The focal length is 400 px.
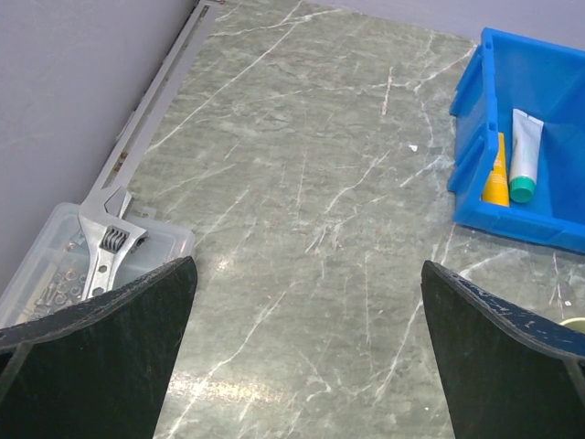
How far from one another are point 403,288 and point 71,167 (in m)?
0.390

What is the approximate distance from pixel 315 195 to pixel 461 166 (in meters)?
0.171

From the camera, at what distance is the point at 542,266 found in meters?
0.437

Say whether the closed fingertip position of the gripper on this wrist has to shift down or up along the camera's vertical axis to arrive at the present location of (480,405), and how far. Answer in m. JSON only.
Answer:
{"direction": "down", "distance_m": 0.026}

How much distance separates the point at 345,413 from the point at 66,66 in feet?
1.442

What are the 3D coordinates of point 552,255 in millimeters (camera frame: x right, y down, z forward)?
(310, 43, 444)

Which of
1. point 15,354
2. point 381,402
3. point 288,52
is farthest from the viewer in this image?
point 288,52

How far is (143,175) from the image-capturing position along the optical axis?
46.9 centimetres

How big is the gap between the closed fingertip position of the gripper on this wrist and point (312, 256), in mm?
281

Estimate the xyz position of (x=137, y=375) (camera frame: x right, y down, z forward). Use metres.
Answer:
(-0.041, 0.041, 0.107)

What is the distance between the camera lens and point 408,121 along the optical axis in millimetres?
536

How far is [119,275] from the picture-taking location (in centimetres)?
35.9

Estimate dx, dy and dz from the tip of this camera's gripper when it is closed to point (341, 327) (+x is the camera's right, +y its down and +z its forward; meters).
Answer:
(0.044, 0.090, 0.242)

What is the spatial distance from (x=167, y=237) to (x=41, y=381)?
1.045 feet

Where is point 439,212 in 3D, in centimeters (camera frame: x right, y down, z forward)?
(17.8, -0.8, 46.5)

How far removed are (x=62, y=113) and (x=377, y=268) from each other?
37.0 cm

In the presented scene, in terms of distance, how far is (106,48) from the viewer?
478 millimetres

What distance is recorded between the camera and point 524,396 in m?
0.070

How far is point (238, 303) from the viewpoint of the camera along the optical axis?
40.0 cm

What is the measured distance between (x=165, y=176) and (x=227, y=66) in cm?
20.1

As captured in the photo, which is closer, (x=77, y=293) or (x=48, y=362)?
(x=48, y=362)

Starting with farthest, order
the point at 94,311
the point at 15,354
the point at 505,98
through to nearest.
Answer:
the point at 505,98, the point at 94,311, the point at 15,354

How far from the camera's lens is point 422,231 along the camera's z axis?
0.451 m

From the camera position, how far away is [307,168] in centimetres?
48.6

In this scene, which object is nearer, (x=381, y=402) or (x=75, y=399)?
(x=75, y=399)

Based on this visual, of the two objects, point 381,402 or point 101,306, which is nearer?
point 101,306

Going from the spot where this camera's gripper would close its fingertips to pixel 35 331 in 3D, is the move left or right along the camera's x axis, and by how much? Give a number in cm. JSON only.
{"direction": "left", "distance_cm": 5.8}
